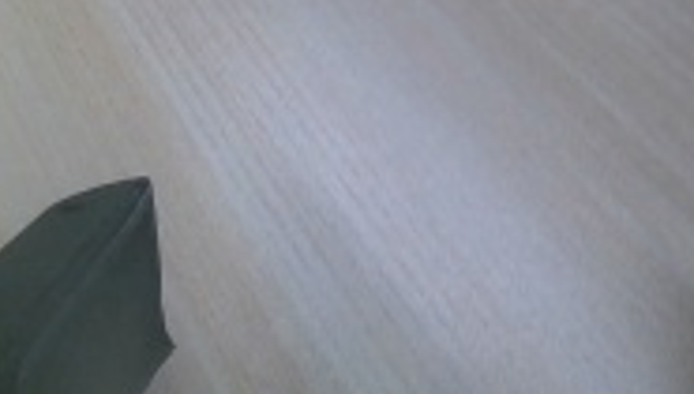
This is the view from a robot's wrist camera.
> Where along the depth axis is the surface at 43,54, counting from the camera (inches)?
Looks like 5.8 in.
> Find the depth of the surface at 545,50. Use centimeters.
Looks like 14.0 cm.
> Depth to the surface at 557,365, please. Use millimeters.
119 mm or so.
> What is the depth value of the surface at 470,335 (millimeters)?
I'd estimate 122 mm.
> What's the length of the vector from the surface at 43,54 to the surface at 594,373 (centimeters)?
About 10.8 cm.
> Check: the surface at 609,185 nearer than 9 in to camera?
yes
